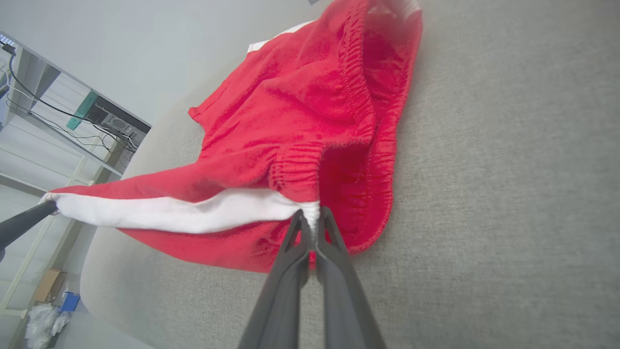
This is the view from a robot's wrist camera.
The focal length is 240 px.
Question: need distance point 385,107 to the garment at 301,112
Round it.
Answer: 7 cm

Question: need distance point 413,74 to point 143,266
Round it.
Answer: 32 cm

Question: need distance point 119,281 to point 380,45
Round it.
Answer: 38 cm

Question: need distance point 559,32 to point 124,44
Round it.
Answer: 102 cm

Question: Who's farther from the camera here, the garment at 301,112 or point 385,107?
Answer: the garment at 301,112

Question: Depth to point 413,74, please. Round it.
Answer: 15 cm

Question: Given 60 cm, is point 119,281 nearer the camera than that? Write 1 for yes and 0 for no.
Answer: 1

